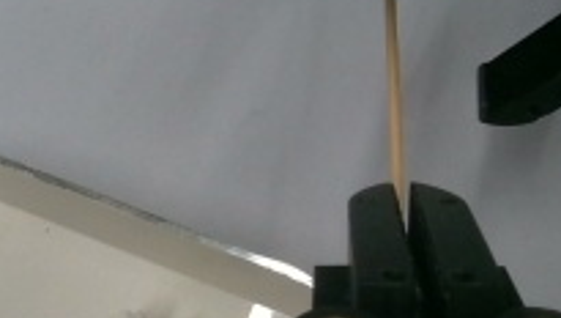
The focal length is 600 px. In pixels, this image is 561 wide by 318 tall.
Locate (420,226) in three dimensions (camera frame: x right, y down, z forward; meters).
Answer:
(0.022, 0.010, 0.090)

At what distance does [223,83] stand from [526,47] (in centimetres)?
9.0

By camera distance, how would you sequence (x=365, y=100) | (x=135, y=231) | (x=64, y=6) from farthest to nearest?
(x=64, y=6)
(x=365, y=100)
(x=135, y=231)

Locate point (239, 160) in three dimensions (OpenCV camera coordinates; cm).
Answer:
(-1.1, 0.1, 17.4)

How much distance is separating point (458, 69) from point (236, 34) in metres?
0.070

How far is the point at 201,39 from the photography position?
0.633ft

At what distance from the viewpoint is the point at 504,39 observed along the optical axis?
0.180m

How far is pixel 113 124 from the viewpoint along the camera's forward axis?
0.183m

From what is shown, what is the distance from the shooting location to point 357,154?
170 millimetres

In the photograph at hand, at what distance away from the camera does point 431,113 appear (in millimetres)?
173

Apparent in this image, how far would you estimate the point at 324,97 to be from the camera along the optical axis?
0.588 ft

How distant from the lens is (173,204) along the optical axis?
0.170 m

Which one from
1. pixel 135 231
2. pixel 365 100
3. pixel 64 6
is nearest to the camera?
pixel 135 231

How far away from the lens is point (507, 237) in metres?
0.154

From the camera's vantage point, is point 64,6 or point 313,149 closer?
point 313,149

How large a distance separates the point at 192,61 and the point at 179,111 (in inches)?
0.68

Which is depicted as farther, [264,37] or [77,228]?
[264,37]

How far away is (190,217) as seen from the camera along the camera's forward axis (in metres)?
0.168

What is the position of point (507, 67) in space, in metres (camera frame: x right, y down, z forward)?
(0.053, -0.021, 0.135)

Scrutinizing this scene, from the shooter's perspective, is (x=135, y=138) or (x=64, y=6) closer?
(x=135, y=138)

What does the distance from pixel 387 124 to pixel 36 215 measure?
10.1 centimetres

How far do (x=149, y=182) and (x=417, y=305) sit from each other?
11.3 centimetres
